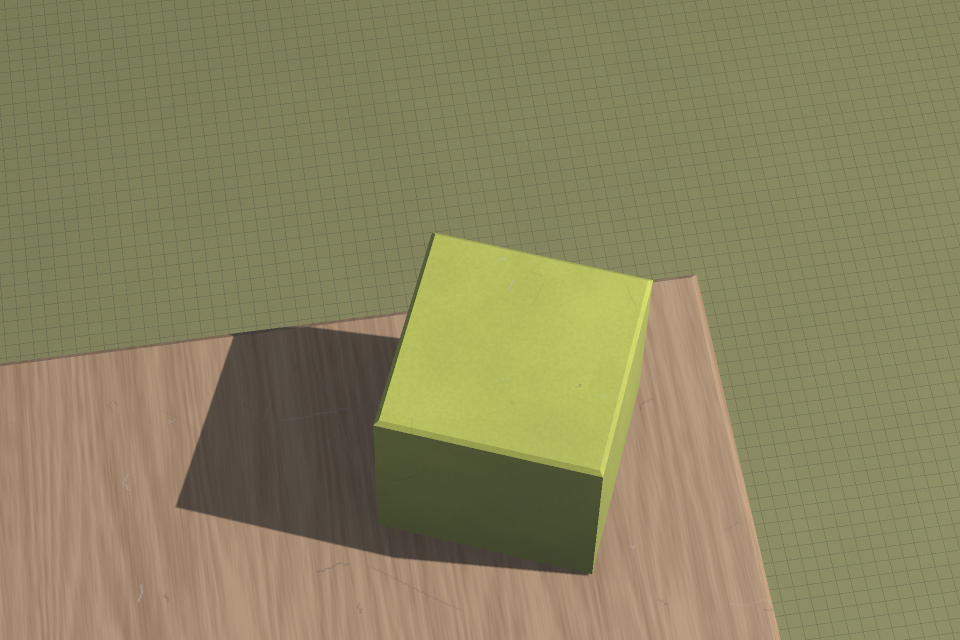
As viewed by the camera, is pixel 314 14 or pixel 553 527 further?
pixel 314 14

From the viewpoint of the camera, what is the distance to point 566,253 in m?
1.658

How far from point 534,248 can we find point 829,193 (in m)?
0.187

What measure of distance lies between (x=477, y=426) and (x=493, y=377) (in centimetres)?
1.3

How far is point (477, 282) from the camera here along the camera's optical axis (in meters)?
0.625

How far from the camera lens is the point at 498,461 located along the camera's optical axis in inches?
23.89

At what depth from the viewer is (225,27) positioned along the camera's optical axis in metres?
1.740

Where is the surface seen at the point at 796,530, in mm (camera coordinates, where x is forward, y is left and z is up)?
(1565, -182, -121)

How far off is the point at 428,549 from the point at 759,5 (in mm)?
1151

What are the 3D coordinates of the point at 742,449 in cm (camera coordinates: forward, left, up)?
(159.1, -15.3, -7.6)

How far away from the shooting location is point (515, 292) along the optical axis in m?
0.623

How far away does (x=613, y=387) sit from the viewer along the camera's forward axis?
0.611 meters

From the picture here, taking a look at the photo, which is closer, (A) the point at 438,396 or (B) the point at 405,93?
(A) the point at 438,396

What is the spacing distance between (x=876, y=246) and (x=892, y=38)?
0.158 m

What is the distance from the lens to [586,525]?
2.045 feet

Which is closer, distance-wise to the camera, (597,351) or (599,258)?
(597,351)

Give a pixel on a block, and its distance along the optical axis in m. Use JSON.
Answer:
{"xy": [510, 401], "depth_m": 0.609}

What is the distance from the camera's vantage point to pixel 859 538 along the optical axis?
5.129 ft
